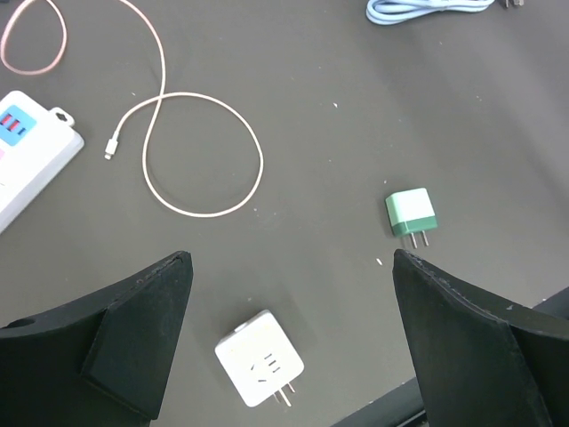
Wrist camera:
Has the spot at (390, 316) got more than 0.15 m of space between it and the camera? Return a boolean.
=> True
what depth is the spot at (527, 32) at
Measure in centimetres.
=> 45.5
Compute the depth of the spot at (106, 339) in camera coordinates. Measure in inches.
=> 3.2
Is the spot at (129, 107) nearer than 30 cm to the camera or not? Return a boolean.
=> False
